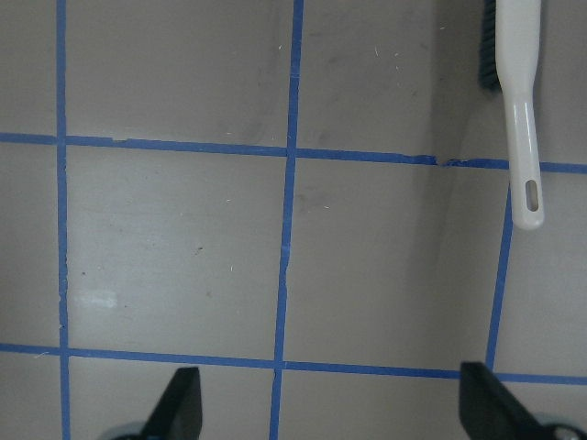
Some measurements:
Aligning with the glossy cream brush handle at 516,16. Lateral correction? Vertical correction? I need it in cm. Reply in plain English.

Translate 18.2 centimetres to the right and 21.6 centimetres up.

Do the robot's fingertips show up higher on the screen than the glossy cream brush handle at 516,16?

No.

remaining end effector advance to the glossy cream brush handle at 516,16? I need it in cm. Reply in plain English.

23.9 centimetres from the fingertips.

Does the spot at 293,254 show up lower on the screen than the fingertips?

No.

